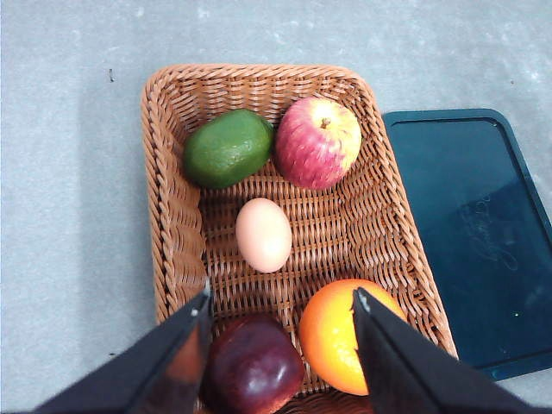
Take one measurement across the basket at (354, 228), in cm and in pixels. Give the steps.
Actual span ≈ 19.8 cm
Endpoints: (149, 210), (409, 210)
Apparent span = 409 - 149 = 260 px
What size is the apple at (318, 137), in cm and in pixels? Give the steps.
Actual span ≈ 7.4 cm
Endpoints: (303, 186), (331, 101)
Apparent span = sqrt((331 - 303)^2 + (186 - 101)^2) = 89 px
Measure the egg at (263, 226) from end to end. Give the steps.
Actual span ≈ 5.8 cm
Endpoints: (263, 198), (263, 272)
Apparent span = 272 - 198 = 74 px
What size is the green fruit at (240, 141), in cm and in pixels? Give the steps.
Actual span ≈ 8.2 cm
Endpoints: (185, 173), (271, 124)
Apparent span = sqrt((271 - 185)^2 + (173 - 124)^2) = 99 px
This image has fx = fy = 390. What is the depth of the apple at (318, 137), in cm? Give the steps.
Depth = focal length * actual span / apparent span = 390 * 7.4 / 89 = 32.4 cm
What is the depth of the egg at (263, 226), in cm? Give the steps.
Depth = focal length * actual span / apparent span = 390 * 5.8 / 74 = 30.6 cm
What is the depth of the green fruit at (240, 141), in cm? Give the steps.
Depth = focal length * actual span / apparent span = 390 * 8.2 / 99 = 32.3 cm
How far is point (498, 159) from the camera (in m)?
0.435
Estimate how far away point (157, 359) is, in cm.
8.5
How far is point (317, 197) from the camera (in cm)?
36.3
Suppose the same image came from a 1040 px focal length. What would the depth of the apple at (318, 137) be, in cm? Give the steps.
Depth = focal length * actual span / apparent span = 1040 * 7.4 / 89 = 86.5 cm
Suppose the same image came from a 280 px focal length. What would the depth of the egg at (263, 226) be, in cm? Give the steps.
Depth = focal length * actual span / apparent span = 280 * 5.8 / 74 = 21.9 cm
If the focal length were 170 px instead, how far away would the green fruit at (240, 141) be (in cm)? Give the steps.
Depth = focal length * actual span / apparent span = 170 * 8.2 / 99 = 14.1 cm
